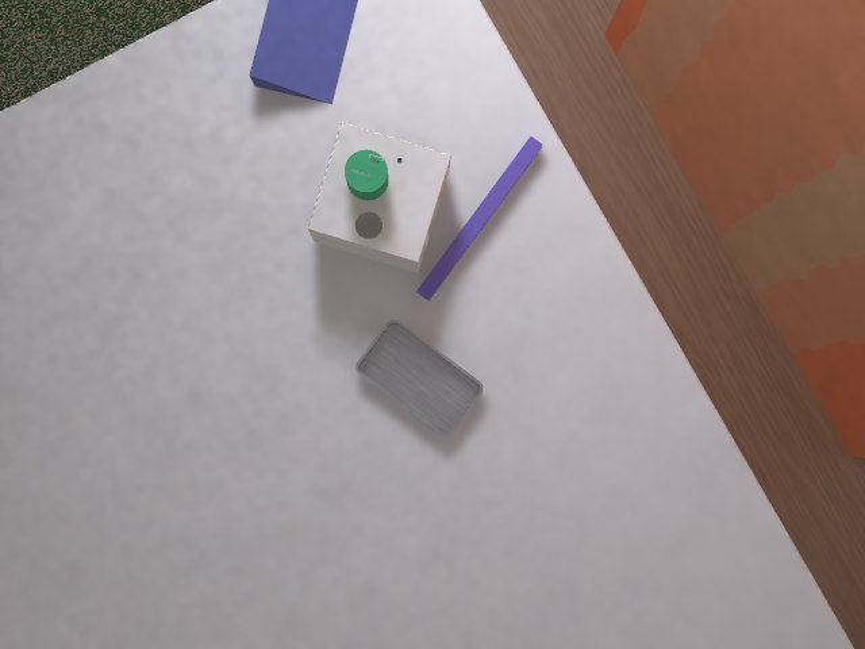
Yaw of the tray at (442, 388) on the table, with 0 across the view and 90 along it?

37 degrees.

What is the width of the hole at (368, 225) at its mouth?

0.8 inches.

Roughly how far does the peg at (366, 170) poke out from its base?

1.1 inches.

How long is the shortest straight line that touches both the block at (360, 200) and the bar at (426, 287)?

0.3 inches.

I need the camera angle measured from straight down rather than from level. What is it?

6 degrees.

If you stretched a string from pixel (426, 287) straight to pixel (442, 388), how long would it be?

3.2 inches.

